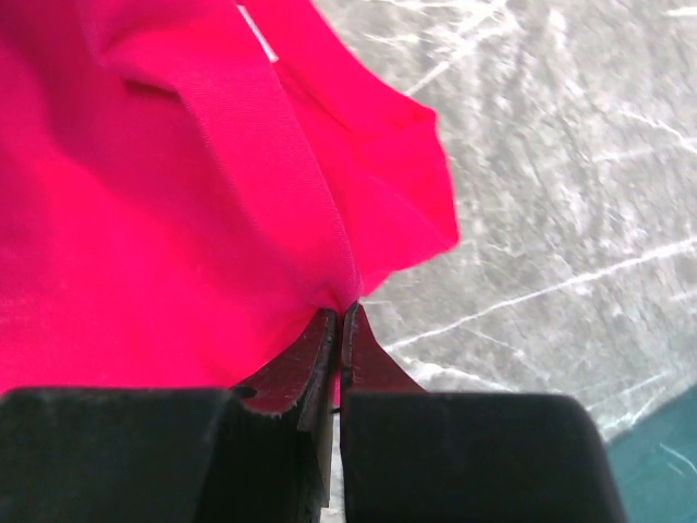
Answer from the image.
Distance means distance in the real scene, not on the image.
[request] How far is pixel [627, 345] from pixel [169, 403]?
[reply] 14.1 in
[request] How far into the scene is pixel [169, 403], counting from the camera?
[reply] 1.3 in
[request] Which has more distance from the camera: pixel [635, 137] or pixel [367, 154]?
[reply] pixel [635, 137]
